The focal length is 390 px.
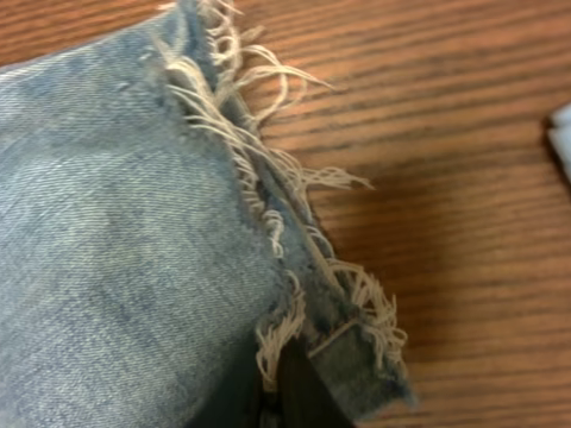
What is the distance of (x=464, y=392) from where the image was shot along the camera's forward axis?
103mm

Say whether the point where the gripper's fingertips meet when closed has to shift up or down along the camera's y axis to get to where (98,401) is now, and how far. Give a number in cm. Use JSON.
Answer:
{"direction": "down", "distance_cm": 2.2}

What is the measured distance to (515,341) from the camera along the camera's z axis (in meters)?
0.101

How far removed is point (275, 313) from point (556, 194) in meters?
0.078

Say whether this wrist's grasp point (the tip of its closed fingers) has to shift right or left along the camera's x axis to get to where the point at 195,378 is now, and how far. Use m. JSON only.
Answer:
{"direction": "left", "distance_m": 0.022}

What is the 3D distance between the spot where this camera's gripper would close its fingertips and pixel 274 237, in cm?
3.0

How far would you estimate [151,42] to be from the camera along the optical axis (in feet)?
0.351

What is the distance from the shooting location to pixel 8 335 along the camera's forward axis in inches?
4.54

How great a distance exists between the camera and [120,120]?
109 millimetres

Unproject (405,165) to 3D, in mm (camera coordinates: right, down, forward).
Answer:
(31, -13, 103)

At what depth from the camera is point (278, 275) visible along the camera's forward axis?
0.106m

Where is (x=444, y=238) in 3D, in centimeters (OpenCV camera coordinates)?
(4.1, 0.6, 10.2)

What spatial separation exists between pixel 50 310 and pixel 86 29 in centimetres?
8.5

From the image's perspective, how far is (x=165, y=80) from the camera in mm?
107

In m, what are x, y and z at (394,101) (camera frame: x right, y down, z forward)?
(0.028, -0.030, 0.102)

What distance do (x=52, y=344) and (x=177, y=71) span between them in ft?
0.293

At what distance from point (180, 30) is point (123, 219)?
5.6cm

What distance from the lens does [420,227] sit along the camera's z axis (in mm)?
103

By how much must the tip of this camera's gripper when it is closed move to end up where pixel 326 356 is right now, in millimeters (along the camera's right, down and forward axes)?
(15, 3, 9)

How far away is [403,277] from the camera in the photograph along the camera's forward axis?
0.104 metres

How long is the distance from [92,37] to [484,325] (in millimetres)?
136

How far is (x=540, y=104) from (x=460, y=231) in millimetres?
37
